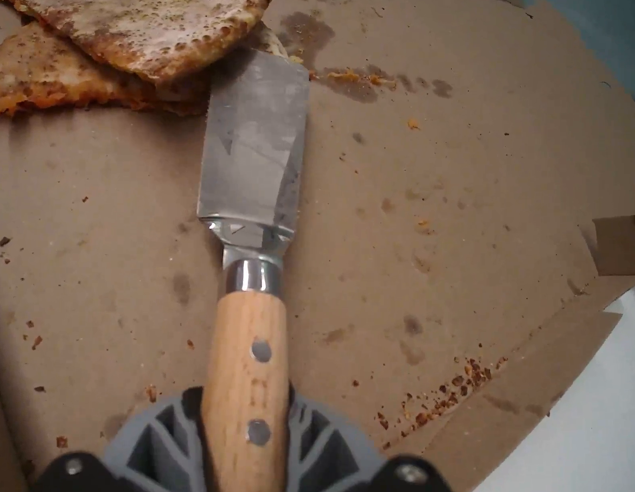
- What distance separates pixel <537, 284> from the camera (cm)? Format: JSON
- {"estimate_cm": 27.7}
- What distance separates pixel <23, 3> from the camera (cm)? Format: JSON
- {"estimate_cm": 18.6}
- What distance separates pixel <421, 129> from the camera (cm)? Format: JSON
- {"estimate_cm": 30.7}
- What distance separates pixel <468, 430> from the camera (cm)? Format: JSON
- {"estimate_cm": 17.3}
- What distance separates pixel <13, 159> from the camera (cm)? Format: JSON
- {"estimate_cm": 15.4}
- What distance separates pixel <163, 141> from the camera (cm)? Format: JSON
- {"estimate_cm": 19.6}
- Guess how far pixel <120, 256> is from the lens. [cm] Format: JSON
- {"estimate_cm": 15.6}
